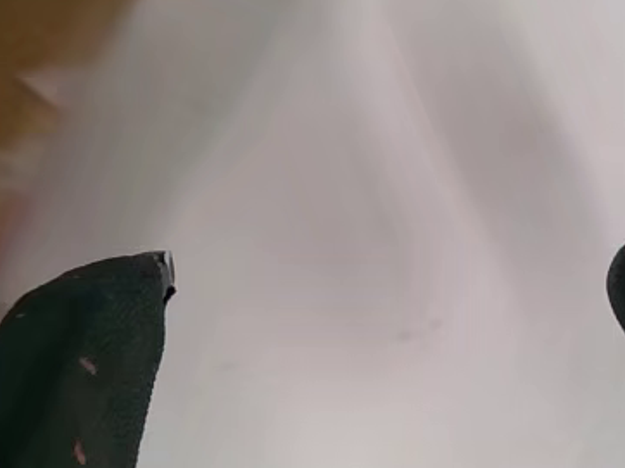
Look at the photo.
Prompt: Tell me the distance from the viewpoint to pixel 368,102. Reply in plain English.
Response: Looks like 169 mm.

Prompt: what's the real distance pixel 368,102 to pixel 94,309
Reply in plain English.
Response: ~107 mm

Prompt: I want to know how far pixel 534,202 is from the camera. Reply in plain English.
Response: The camera is 150 mm from pixel 534,202.

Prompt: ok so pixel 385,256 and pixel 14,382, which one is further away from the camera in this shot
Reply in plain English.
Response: Pixel 385,256 sits farther back.

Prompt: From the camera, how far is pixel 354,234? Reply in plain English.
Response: The camera is 167 mm from pixel 354,234.

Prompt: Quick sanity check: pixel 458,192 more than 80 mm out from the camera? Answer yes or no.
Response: Yes

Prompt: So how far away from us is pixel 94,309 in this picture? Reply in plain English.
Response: That's 77 mm.

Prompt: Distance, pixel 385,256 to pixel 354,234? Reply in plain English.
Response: Around 10 mm, point to point.

